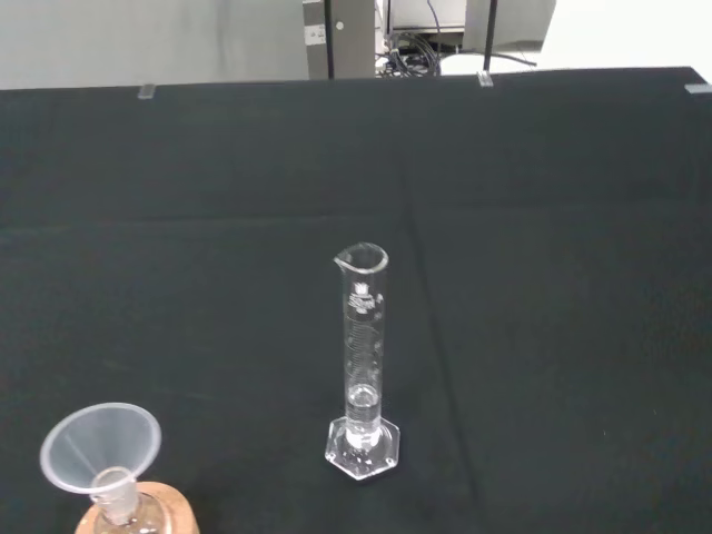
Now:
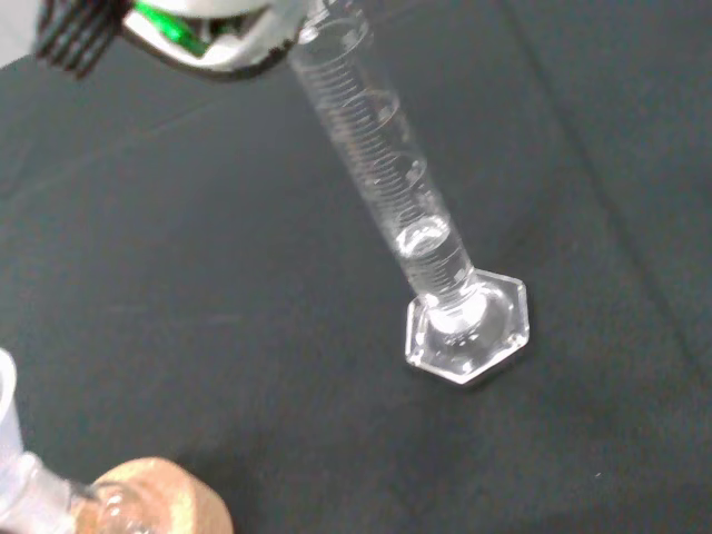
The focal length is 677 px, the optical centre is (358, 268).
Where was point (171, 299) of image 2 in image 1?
[158, 365]
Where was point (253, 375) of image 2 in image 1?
[219, 439]
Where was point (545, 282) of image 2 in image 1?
[412, 432]
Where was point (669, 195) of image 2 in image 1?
[485, 402]
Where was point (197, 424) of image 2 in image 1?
[175, 462]
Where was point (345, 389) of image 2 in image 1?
[282, 465]
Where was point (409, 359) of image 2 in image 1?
[327, 457]
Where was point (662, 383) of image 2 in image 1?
[459, 506]
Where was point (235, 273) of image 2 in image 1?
[210, 361]
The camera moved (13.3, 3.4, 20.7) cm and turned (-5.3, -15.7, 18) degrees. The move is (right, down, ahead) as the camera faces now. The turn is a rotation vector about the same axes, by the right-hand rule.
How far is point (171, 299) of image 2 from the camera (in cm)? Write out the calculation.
Same point in image 1: (158, 365)
Lens distortion: small
With the camera's turn undone = (158, 365) rotated by (5.3, 15.7, -18) degrees = (375, 326)
Shift in x = 375 - 171 = 204 px
Pixels from centre = 375 - 358 = 17 px
Depth = (focal length × move right - pixels from centre × move ahead) / shift = (677 × 13.3 - 17 × 20.7) / 204 = (9004.1 - 351.9) / 204 = 8652.2 / 204 = 42.4 cm
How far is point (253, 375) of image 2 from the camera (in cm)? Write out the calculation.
Same point in image 1: (219, 439)
Lens distortion: small
With the camera's turn undone = (219, 439) rotated by (5.3, 15.7, -18) degrees = (453, 378)
Shift in x = 453 - 253 = 200 px
Pixels from centre = 453 - 358 = 95 px
Depth = (focal length × move right - pixels from centre × move ahead) / shift = (677 × 13.3 - 95 × 20.7) / 200 = (9004.1 - 1966.5) / 200 = 7037.6 / 200 = 35.2 cm
